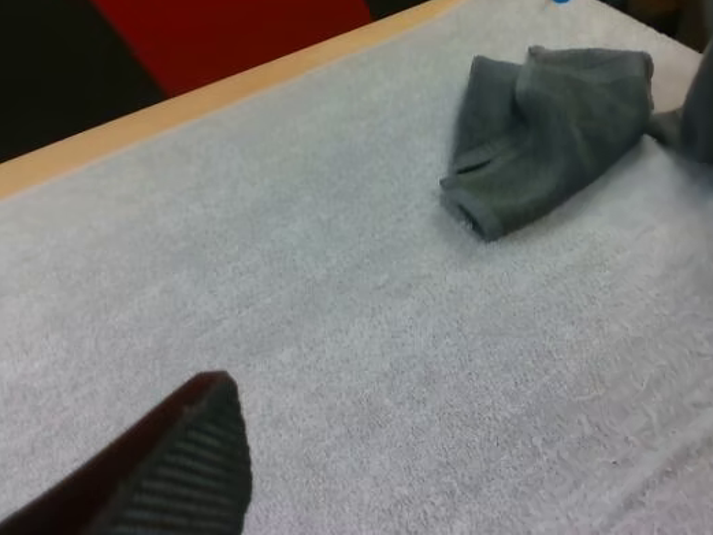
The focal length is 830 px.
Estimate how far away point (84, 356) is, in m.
0.469
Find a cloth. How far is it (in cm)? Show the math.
Location: (546, 123)
Endpoints: (455, 141), (630, 148)
Span in pixels = sqrt((630 - 455)^2 + (148 - 141)^2) = 175 px
True span ≈ 12.7 cm
Distance from the camera = focal length * true span / span in pixels = 830 * 12.7 / 175 = 60.2 cm
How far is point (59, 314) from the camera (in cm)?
49.0
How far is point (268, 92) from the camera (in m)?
0.647
